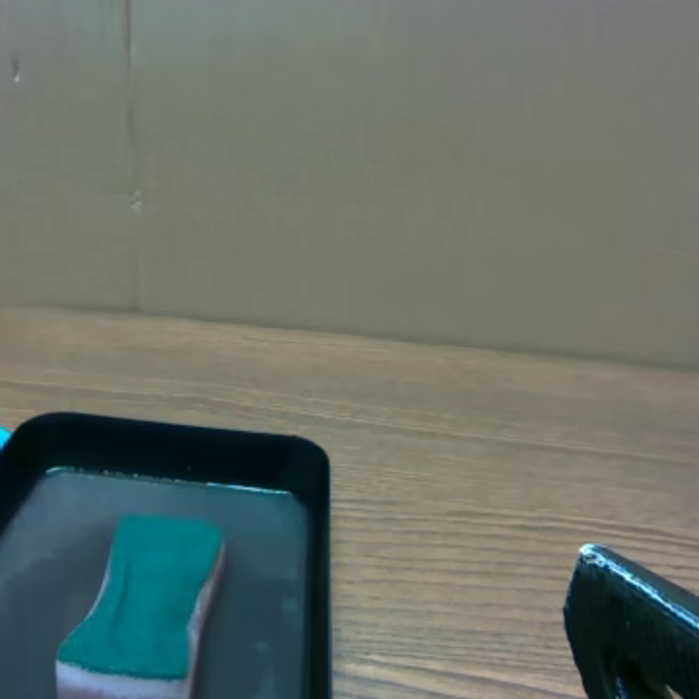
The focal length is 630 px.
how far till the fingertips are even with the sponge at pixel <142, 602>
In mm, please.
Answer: 133
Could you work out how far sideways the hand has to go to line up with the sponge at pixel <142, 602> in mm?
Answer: 54 to the left
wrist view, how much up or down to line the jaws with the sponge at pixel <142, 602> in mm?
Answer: 146 down
